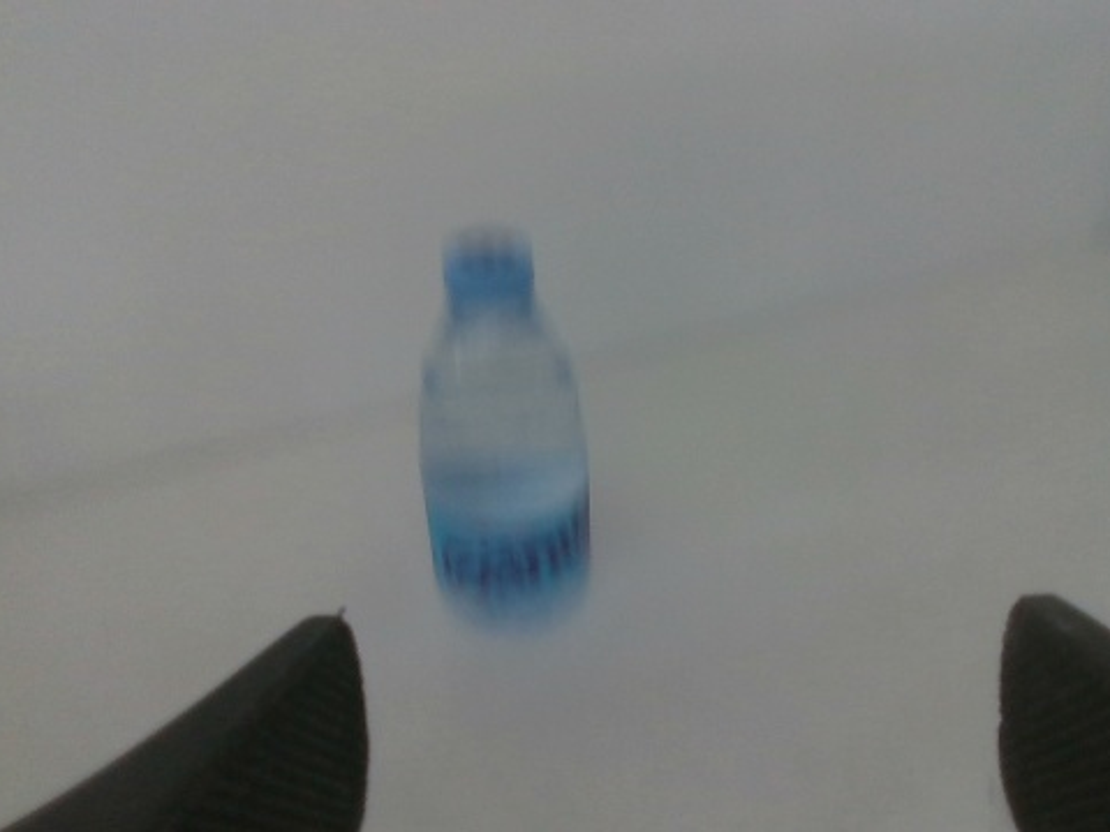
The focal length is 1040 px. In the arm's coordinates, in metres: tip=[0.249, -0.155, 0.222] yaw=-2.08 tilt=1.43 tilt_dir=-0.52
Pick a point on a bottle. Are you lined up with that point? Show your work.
Bottle: at (502, 458)
Spot straight below the gripper: below the picture
Gap right in the picture ≈ -0.051 m
Gap up in the picture ≈ 0.233 m
Picture right, in the arm's axes = (cos(yaw), sin(yaw)) = (cos(-2.08), sin(-2.08)) = (-0.487, -0.873)
Picture up, in the arm's axes = (-sin(yaw), cos(yaw)) = (0.873, -0.487)
Move = gap right · picture right + gap up · picture up = -0.051 · (-0.487, -0.873) + 0.233 · (0.873, -0.487) = (0.228, -0.069) m
New position = tip + move = (0.249, -0.155) + (0.228, -0.069) = (0.477, -0.224) m
Length of the move = √(0.228² + (-0.069)²) = 0.238 m
Lined up (within 0.02 m)? 0.238 ≥ 0.02, so no
